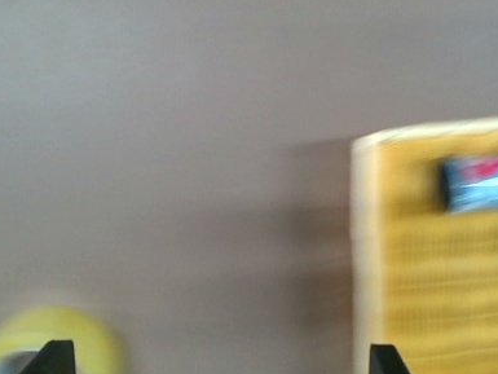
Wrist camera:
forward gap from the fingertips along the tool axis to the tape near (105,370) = 242 mm
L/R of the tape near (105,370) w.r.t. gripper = left
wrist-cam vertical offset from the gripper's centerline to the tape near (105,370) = 136 mm down
